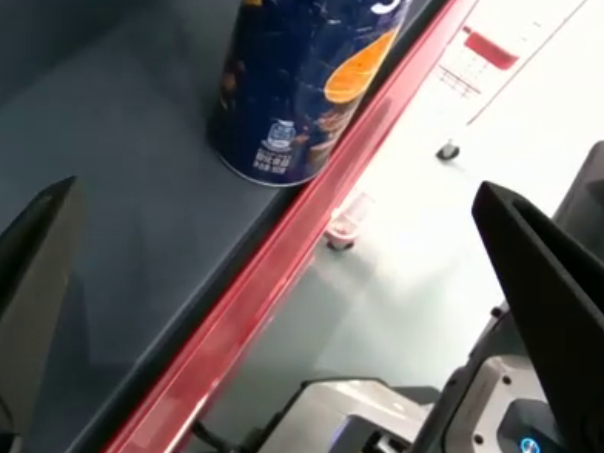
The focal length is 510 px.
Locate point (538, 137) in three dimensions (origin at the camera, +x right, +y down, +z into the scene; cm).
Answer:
(80.9, -30.8, 185.6)

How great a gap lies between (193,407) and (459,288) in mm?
1350

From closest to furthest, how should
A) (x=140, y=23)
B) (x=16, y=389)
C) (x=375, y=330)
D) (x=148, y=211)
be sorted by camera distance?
(x=16, y=389) → (x=148, y=211) → (x=140, y=23) → (x=375, y=330)

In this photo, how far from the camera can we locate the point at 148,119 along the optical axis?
0.258 metres

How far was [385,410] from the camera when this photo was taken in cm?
93.8

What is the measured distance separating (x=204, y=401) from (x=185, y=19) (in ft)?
0.719

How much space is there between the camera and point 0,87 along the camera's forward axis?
0.798 ft

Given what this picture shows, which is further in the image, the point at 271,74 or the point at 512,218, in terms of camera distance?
the point at 271,74

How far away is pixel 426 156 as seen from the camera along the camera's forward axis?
5.395 ft

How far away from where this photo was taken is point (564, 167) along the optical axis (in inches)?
71.83

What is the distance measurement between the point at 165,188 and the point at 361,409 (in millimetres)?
786

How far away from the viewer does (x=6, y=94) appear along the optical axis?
24.2 cm

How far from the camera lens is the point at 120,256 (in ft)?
0.717

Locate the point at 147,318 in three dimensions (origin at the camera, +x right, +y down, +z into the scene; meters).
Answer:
(-0.066, 0.039, 0.209)

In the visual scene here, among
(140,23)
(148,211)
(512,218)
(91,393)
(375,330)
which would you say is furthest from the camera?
(375,330)

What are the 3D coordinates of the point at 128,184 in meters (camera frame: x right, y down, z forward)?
(-0.084, -0.020, 0.237)

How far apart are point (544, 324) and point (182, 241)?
0.162m

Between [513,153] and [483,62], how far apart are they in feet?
3.596

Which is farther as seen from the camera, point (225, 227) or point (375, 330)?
point (375, 330)

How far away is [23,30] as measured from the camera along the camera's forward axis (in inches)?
10.41

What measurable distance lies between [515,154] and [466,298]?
0.595 meters

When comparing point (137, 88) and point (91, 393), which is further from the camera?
point (137, 88)

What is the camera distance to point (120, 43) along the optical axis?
278 mm
